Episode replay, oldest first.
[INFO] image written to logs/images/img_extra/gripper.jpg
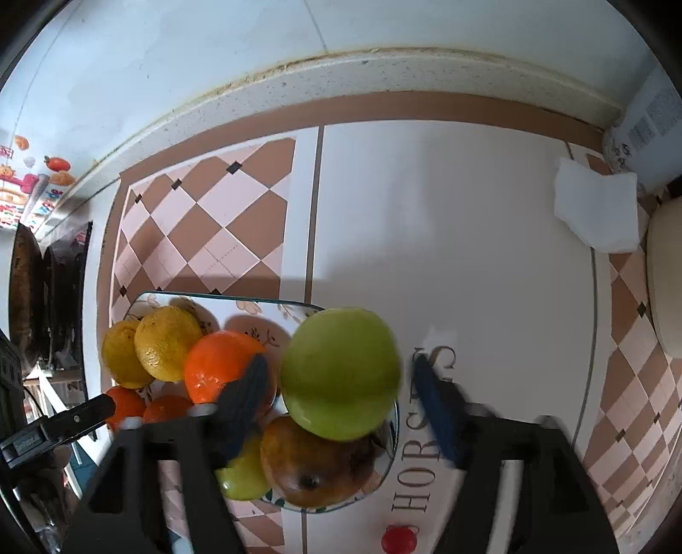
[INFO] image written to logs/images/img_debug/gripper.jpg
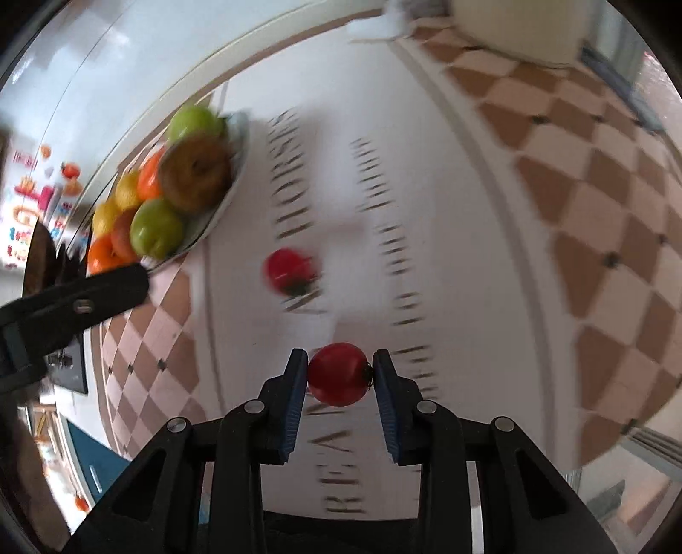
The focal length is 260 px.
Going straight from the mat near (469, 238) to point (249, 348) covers 6 in.
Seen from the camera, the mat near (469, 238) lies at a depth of 6 in.
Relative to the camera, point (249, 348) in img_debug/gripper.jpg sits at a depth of 7 in.
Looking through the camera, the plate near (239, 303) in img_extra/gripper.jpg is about 7 in away.
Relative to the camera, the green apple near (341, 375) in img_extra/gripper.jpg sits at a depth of 4 in.
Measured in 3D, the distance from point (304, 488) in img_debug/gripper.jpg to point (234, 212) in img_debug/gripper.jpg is 9 in.
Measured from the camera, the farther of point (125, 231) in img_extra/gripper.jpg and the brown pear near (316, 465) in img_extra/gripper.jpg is point (125, 231) in img_extra/gripper.jpg.
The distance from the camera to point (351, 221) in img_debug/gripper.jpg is 7 in.
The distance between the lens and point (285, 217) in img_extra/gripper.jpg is 8 in.
